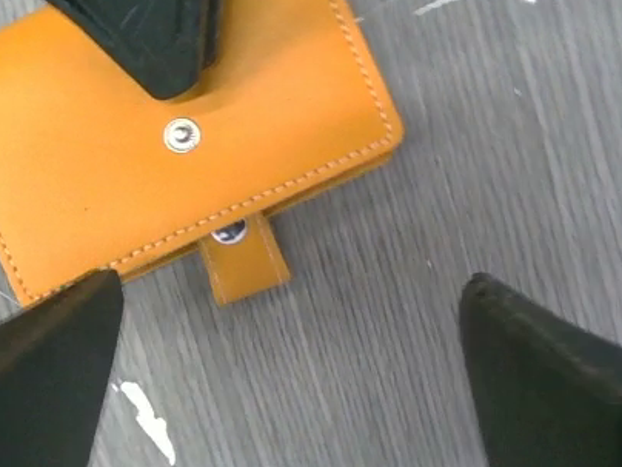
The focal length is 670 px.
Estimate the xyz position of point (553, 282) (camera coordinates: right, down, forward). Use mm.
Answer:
(72, 15, 201)

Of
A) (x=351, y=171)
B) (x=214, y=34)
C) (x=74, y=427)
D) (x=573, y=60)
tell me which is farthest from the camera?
(x=573, y=60)

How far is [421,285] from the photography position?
19.9cm

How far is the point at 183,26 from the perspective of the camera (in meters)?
0.139

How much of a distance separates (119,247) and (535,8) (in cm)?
13.3

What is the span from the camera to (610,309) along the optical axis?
20.3 centimetres

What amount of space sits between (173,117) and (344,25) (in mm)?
48

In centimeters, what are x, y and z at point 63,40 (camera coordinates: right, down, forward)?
(-6.0, -4.7, 15.9)

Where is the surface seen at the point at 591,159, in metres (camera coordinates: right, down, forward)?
(0.083, -0.022, 0.196)

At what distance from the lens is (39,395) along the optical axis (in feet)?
0.338

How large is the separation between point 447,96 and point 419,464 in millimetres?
112

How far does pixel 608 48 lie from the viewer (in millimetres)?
192

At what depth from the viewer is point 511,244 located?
7.82 inches

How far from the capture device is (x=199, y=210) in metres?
0.163

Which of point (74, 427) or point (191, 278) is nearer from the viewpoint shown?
point (74, 427)

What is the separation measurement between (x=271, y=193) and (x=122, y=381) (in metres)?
0.079

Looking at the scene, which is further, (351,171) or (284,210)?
(284,210)

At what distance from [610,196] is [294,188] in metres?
0.099

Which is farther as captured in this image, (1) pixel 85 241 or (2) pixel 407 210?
(2) pixel 407 210

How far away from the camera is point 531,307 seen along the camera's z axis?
4.69 inches

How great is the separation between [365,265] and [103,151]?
81 mm

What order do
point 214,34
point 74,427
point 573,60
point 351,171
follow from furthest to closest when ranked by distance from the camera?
point 573,60, point 351,171, point 214,34, point 74,427

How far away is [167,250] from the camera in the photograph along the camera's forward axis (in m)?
0.163
